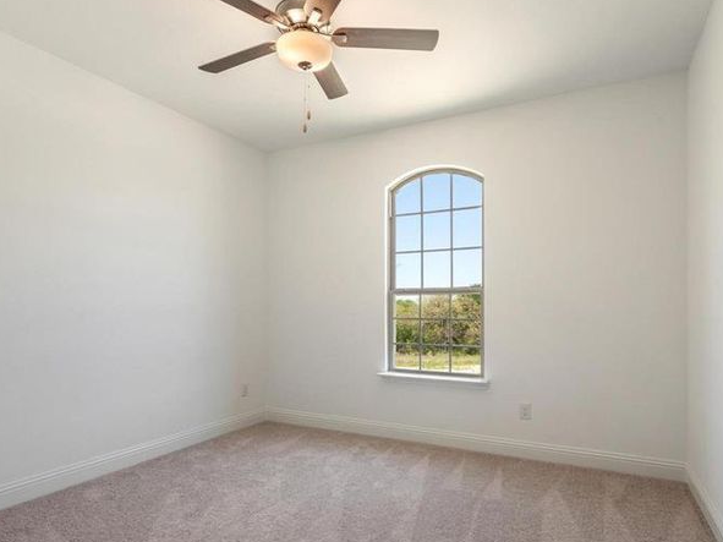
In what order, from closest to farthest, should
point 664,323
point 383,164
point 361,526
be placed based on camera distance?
point 361,526, point 664,323, point 383,164

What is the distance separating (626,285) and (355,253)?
229 centimetres

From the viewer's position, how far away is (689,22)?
254 cm

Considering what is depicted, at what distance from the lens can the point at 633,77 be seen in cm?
314

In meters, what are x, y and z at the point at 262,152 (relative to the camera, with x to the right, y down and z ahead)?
(-1.02, -1.22, 4.80)

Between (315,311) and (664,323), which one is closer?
(664,323)

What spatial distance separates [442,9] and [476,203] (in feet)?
5.48

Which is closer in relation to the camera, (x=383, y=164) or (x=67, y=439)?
(x=67, y=439)

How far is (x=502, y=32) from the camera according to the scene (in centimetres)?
269

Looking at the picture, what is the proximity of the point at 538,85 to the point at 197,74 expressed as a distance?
7.99 ft

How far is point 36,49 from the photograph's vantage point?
300 centimetres

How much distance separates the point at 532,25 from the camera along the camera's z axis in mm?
2609

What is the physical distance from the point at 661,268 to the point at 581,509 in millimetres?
1718

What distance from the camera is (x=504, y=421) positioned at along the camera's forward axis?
3403mm

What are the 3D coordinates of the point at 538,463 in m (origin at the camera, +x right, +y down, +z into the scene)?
(1.36, 1.47, 3.18)

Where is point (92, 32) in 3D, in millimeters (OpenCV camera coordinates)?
(-1580, -1392, 2823)

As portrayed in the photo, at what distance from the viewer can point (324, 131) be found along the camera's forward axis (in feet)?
13.9

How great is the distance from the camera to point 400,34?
85.2 inches

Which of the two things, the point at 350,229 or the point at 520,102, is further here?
the point at 350,229

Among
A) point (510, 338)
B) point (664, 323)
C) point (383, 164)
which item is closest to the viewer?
point (664, 323)

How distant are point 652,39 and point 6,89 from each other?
3886 millimetres

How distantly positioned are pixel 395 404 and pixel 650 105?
3020 millimetres

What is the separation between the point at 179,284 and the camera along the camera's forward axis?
12.6ft
